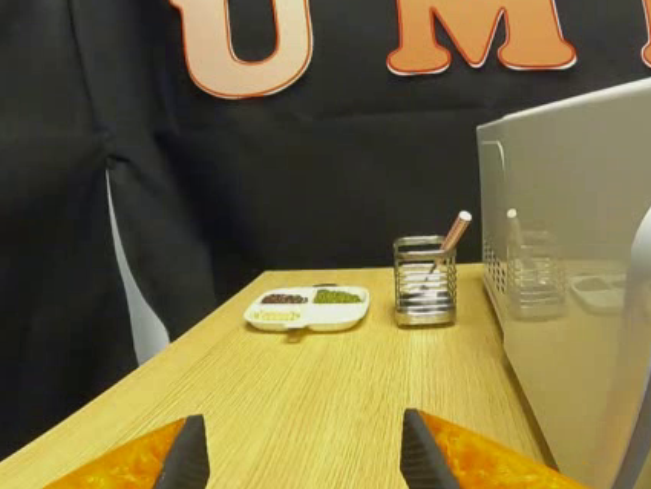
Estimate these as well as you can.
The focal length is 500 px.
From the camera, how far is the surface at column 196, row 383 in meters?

about 0.448 m

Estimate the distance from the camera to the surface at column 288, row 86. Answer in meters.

about 0.912 m

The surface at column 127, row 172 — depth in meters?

about 1.006 m

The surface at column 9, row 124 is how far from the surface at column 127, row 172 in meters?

about 0.321 m

